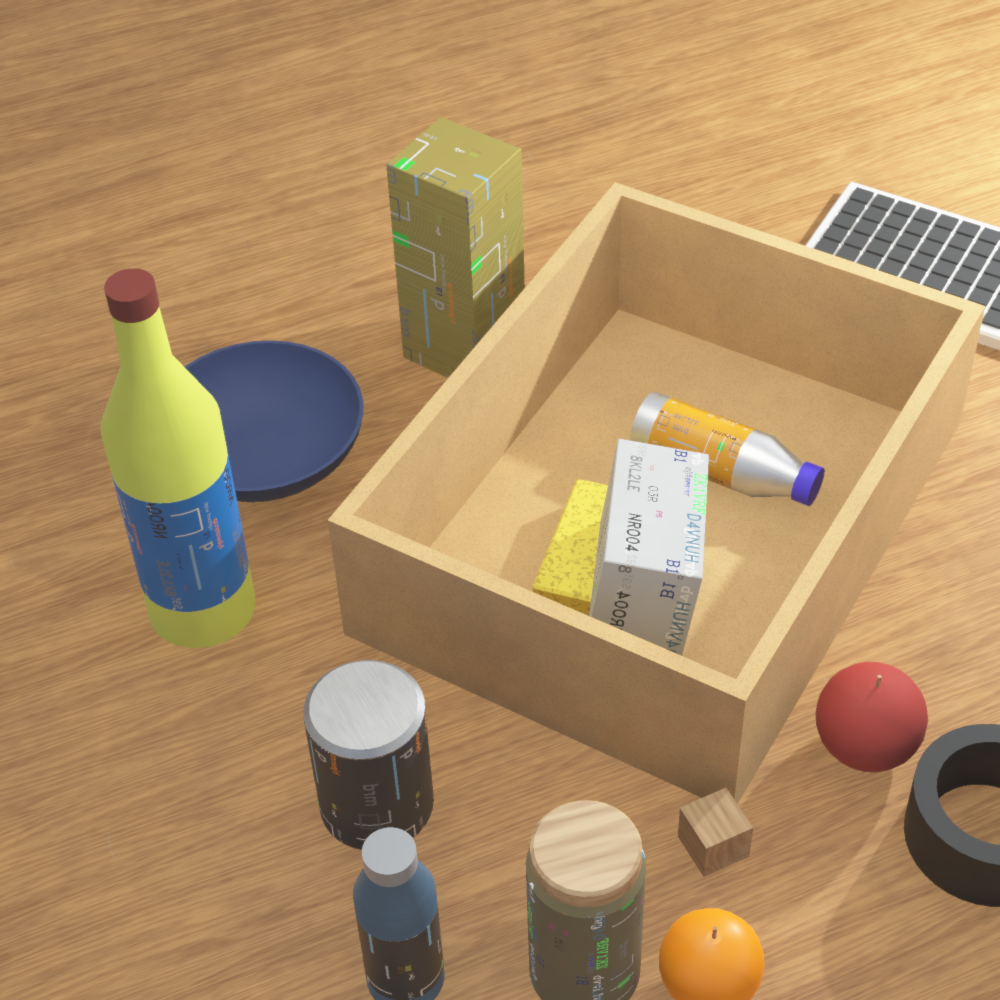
What's the length of the vector from pixel (489, 553) to the cube at (715, 832) in cm?

roughly 30 centimetres

Is the camera more than 200 centimetres away from the cube at (715, 832)? Yes or no?

No

how far past the bottle at (398, 920) is pixel (582, 545), depth-wise
I need it in cm.

Depth difference is 28 centimetres.

Work out how far the can at (369, 751) is from the bottle at (398, 920). I need it in cm.

It's about 11 centimetres.

Can you tell how far the can at (369, 751) is from the camera in cm?

About 113 centimetres from the camera.

Work out which of pixel (557, 865) and pixel (778, 19) is closer to the camera.

Pixel (557, 865) is in front.

Please compute the straight-line distance between pixel (778, 19) and pixel (582, 545). I need it in cm.

Looks like 72 centimetres.

